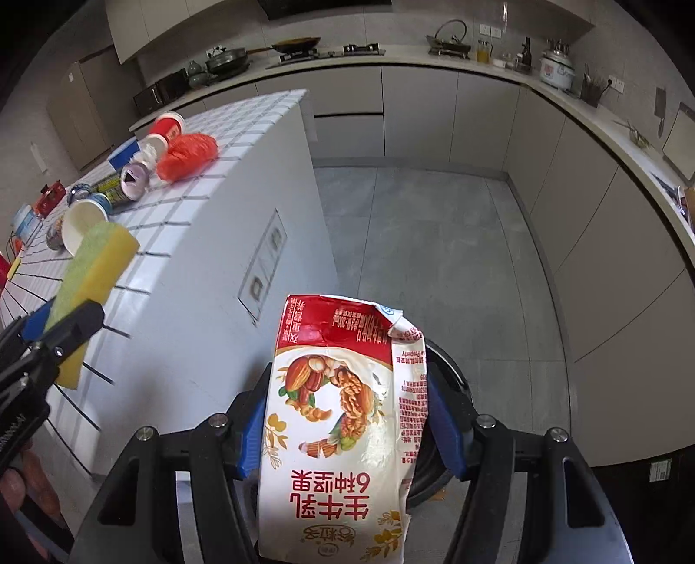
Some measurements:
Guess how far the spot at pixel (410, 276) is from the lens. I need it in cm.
The depth is 121.8 centimetres.
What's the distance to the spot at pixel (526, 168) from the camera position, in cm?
Estimated at 118.5 centimetres.
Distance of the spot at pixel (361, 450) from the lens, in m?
Its depth is about 0.084 metres.
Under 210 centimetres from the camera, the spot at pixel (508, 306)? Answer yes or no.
yes
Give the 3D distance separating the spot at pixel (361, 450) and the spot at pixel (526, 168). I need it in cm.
172.5 centimetres
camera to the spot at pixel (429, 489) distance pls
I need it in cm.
23.7 centimetres.
